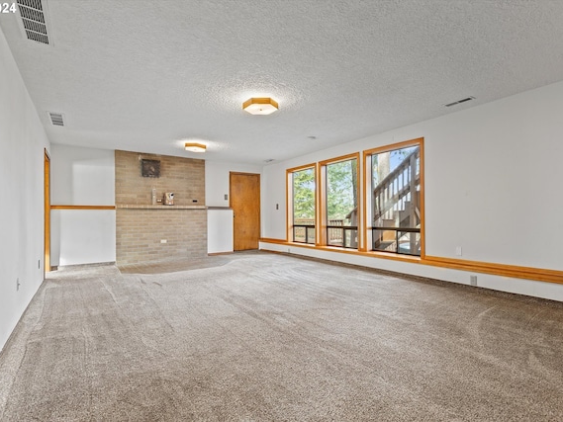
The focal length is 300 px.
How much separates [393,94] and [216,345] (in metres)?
3.55

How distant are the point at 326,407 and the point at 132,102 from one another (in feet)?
13.8

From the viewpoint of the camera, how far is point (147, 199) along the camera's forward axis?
7505 mm

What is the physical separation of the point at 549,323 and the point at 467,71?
107 inches

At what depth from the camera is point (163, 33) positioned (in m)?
2.53

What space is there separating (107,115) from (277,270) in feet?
12.6

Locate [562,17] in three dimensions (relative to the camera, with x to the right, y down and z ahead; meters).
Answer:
(2.23, -1.54, 2.32)

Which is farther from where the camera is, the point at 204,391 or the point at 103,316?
the point at 103,316

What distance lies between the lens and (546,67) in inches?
123

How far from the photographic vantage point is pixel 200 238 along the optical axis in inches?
320

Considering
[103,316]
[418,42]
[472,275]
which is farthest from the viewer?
[472,275]

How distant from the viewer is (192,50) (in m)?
2.81

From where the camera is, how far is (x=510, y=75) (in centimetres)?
329

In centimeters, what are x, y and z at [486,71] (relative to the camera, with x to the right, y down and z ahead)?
(223, -152, 320)

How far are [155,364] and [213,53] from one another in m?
2.70

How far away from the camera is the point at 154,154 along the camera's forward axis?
752 centimetres

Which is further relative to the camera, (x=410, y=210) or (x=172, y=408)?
(x=410, y=210)

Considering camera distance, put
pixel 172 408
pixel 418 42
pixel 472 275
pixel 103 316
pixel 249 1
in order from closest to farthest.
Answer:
pixel 172 408 < pixel 249 1 < pixel 418 42 < pixel 103 316 < pixel 472 275

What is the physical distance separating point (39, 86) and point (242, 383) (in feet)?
13.3

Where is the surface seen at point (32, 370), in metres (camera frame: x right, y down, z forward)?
(-1.73, 1.11, 2.11)

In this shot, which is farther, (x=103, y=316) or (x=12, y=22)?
(x=103, y=316)

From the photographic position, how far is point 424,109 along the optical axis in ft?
14.3

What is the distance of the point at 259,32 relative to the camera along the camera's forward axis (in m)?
2.52
